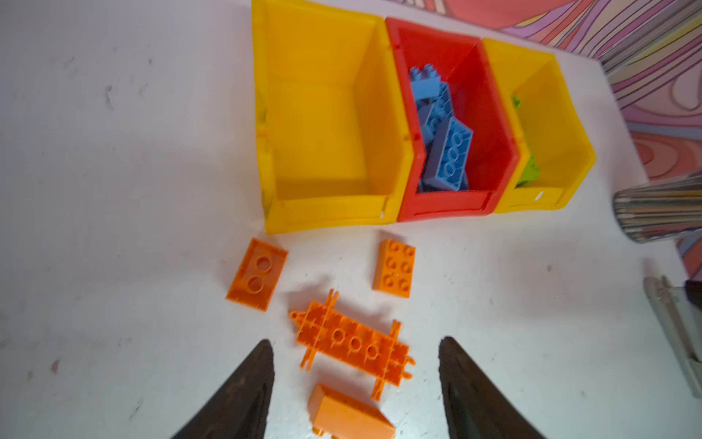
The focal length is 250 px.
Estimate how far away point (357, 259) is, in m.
0.248
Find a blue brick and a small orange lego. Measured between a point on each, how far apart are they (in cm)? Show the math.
Blue brick: pixel (444, 172), depth ≈ 24.4 cm
Small orange lego: pixel (252, 288), depth ≈ 19.6 cm
Offset across the image ≈ 19.5 cm
Depth offset = 24.4 - 19.6 = 4.8 cm
Total distance = √(offset across the image² + depth offset²) = √(19.5² + 4.8²) = 20.1 cm
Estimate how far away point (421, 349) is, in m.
0.244
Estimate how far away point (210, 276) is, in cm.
20.6
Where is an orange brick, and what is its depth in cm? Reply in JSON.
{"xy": [340, 416], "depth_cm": 18.1}
